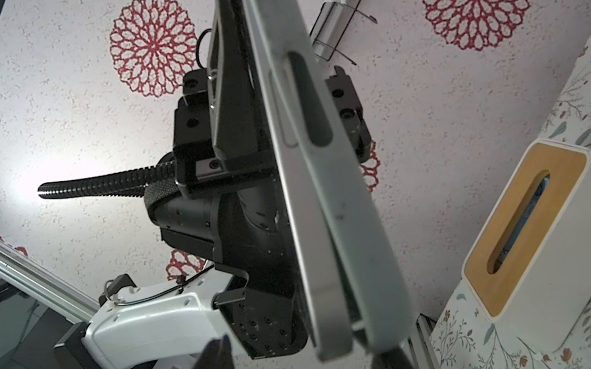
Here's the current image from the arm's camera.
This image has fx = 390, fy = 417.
[INFO] the wood-topped box at (551, 234) distance from viewpoint: 356mm
[INFO] estimated depth of the spot at pixel (432, 180): 680mm
[INFO] the spot at pixel (435, 124) z-depth: 663mm
[INFO] closest between the spot at pixel (198, 237) and the spot at pixel (380, 255): the spot at pixel (380, 255)
[INFO] the spot at pixel (484, 32) observed depth: 627mm
[INFO] the spot at pixel (289, 109) distance from lens: 80mm
